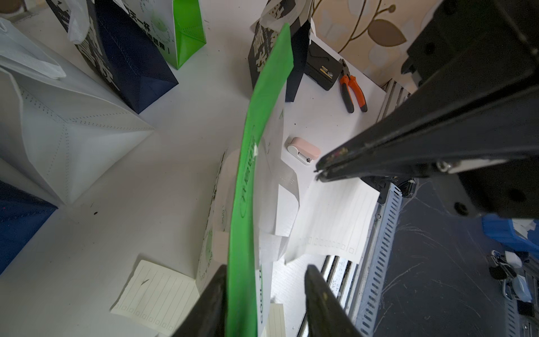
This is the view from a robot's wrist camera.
(1) Would the cream paper receipt slip near column 160, row 296 remain out ahead of the end effector after it moves 5 centimeters forward?
A: Yes B: No
Solution: A
(2) In the hand cam, gripper up or down to aim squarely at the cream paper receipt slip near column 160, row 296?
A: up B: down
Solution: B
(3) Could you tell me how far to the left or right the cream paper receipt slip near column 160, row 296 is from the fingers?
A: 15.8 centimeters to the right B: 15.8 centimeters to the left
Solution: B
